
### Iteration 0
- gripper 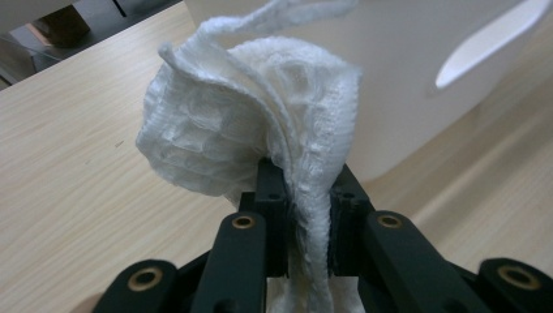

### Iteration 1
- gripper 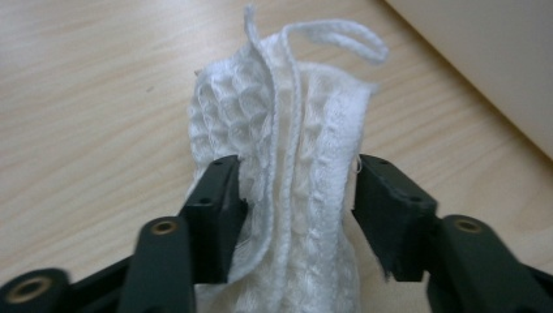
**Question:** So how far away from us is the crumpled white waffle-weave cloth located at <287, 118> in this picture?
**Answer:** 0.091 meters

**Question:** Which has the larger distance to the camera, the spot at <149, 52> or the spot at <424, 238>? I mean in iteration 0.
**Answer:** the spot at <149, 52>

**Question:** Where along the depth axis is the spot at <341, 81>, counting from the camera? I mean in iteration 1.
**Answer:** 0.089 meters

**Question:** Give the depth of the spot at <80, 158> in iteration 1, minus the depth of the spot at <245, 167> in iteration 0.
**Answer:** 0.048 meters

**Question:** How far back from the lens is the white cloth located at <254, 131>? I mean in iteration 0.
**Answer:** 0.095 meters

